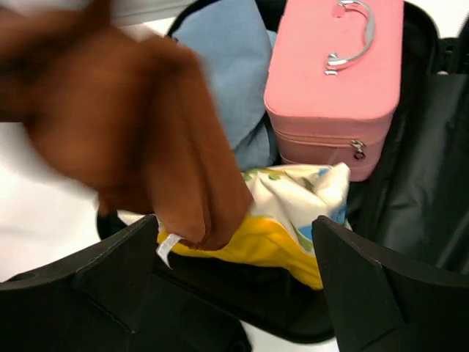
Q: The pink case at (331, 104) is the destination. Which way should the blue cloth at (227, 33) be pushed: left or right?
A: Right
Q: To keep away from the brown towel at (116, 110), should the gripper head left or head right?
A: Right
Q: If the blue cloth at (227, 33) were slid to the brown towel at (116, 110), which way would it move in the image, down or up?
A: Down
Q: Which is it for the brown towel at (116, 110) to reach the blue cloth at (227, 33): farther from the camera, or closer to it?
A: Farther
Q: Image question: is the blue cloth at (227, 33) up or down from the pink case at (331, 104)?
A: Up
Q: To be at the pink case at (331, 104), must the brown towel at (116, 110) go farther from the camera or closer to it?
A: Farther
